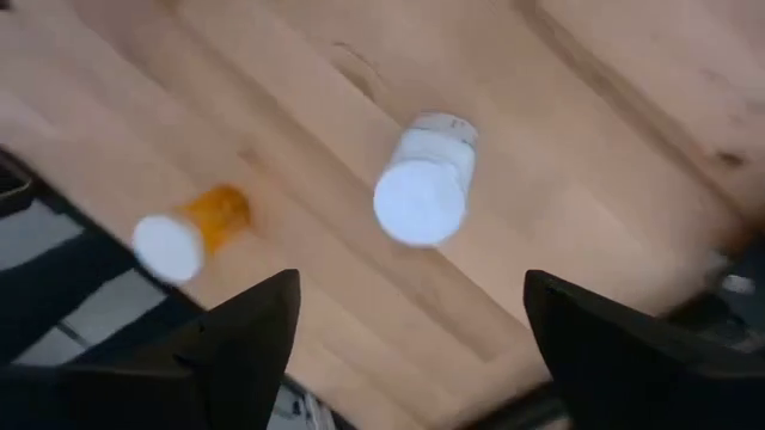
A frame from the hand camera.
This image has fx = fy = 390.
Which way does the white bottle at (423, 184) slide in the picture if it's pulled toward the white cap at (169, 246), right or left? Return JSON.
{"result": "left"}
Which way should a wrist camera swing, right or left, to re-center its view from the white bottle at (423, 184) to the white cap at (169, 246)? Return JSON.
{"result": "left"}
Which of the white cap at (169, 246) or the white bottle at (423, 184) could the wrist camera touch with a longer straight move? Return JSON.
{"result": "the white cap"}
A time-of-flight sensor at the camera times light round trips. Which gives the longer round trip: the white bottle at (423, 184) or the white cap at (169, 246)? Return JSON.
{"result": "the white cap"}
